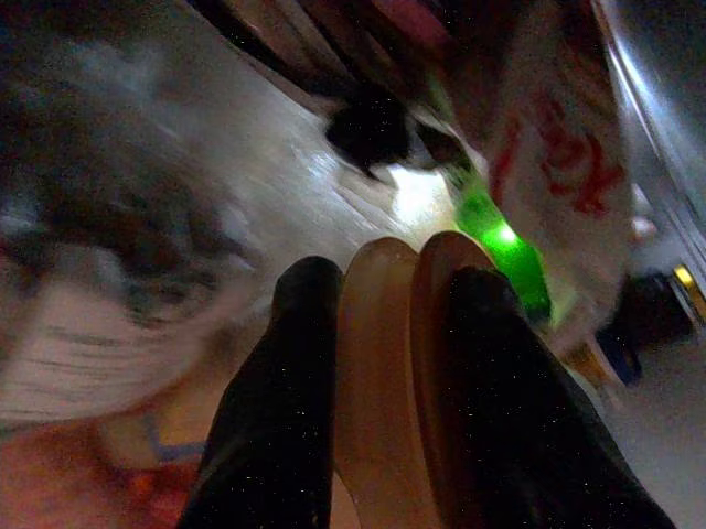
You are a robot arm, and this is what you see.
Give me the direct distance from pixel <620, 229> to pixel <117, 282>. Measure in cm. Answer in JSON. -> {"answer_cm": 27.2}
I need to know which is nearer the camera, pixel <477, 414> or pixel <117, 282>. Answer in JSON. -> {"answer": "pixel <477, 414>"}
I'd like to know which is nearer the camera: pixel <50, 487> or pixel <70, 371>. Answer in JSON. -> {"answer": "pixel <70, 371>"}
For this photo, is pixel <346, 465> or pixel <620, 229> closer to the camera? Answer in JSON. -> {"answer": "pixel <346, 465>"}
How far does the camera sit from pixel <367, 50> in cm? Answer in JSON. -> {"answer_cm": 23.3}
